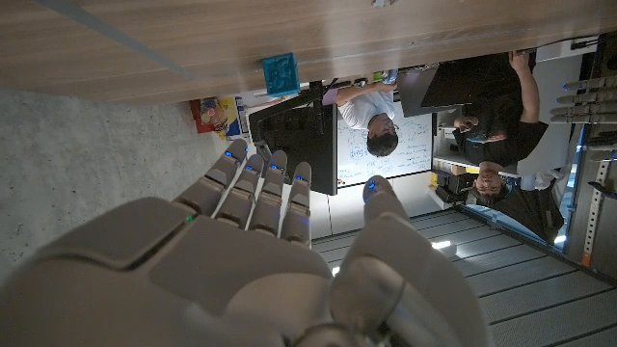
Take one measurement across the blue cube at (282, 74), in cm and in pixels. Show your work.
Actual span ~ 5.4 cm
Endpoints: (265, 78), (297, 72)
Span in the image = sqrt((297 - 265)**2 + (78 - 72)**2) = 33 px
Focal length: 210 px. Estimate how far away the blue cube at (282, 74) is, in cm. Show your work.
Distance from the camera = focal length * actual span / span in the image = 210 * 5.4 / 33 = 34.4 cm
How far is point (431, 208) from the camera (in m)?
2.92
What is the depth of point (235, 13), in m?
0.20
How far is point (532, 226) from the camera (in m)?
2.09
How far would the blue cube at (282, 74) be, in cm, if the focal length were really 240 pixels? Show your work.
Distance from the camera = focal length * actual span / span in the image = 240 * 5.4 / 33 = 39.3 cm
